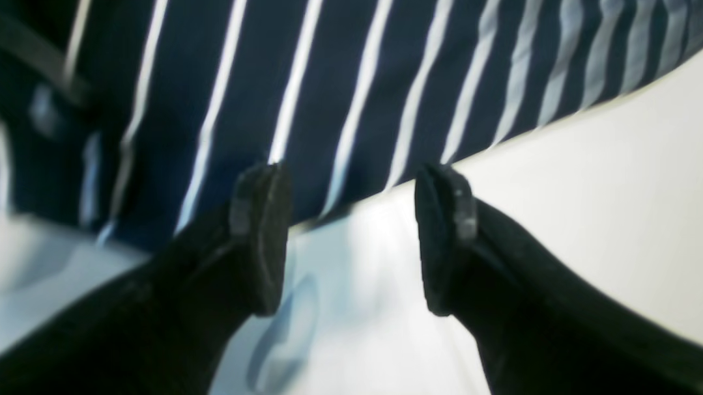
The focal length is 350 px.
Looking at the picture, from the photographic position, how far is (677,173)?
0.215 m

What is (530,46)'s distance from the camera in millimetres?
186

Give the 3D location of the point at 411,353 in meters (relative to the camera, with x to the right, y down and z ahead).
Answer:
(0.030, 0.078, 0.173)

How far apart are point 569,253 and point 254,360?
0.175 m

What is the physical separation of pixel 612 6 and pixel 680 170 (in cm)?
10.9

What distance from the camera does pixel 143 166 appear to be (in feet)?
0.438

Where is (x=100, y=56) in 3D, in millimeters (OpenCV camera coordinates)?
(-89, -50, 128)

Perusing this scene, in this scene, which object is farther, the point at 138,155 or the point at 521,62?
the point at 521,62

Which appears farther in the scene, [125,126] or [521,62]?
[521,62]

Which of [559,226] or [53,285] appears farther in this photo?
[559,226]

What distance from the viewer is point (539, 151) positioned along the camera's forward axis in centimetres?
19.2

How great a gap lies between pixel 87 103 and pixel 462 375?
0.668ft

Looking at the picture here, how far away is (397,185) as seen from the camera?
16.5cm

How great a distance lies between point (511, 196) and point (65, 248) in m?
0.204

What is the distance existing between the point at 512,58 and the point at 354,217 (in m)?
0.115

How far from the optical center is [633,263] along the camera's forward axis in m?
0.206

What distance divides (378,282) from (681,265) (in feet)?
0.662

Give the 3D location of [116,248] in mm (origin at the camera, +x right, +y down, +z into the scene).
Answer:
(-90, 20, 136)

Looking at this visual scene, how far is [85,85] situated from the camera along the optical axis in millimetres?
128

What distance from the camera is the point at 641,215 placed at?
0.208m

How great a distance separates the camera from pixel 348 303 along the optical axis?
167mm
